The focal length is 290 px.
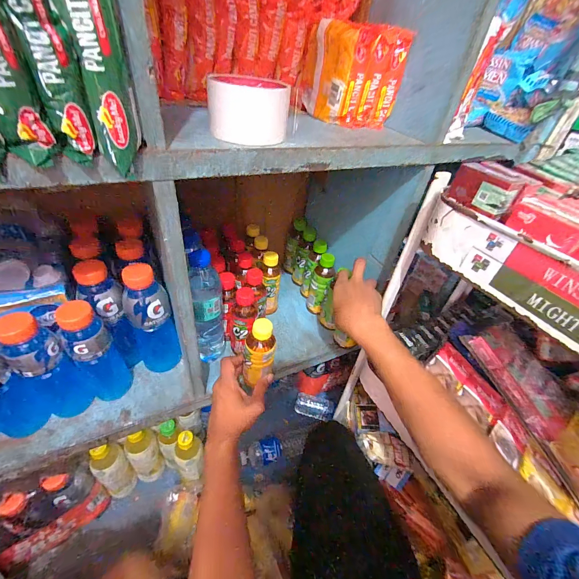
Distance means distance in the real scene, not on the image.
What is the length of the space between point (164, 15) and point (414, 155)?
1.111 feet

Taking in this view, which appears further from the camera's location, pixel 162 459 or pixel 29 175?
pixel 162 459

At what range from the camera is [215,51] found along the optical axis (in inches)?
15.01

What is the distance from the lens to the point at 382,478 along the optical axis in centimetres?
58.5

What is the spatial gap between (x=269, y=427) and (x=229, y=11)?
33.30 inches

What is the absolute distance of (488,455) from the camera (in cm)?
30.7

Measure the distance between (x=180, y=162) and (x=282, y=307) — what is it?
1.526 ft

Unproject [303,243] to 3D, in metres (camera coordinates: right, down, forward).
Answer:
(0.032, -0.108, 0.689)

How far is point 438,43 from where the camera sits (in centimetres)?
34.5

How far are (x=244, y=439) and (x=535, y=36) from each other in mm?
1017

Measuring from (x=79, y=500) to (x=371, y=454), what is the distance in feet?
1.93

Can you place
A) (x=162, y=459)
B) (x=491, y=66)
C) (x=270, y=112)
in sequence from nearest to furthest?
(x=270, y=112) < (x=491, y=66) < (x=162, y=459)

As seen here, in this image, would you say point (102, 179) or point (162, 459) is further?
point (162, 459)

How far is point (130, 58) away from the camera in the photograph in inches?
8.00

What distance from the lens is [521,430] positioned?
16.09 inches

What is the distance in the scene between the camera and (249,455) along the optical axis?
73.8 centimetres

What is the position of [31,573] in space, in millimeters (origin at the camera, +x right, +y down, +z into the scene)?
(-504, 554, 568)

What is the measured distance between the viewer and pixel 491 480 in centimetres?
29.5

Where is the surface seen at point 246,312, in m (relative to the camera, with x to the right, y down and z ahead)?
(-0.073, 0.040, 0.500)

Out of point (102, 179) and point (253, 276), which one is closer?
point (102, 179)

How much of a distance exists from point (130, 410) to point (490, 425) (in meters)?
0.54

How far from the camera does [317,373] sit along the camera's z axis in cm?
83.4

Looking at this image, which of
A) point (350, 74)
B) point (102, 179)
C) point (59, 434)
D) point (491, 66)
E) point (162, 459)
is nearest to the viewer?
point (102, 179)
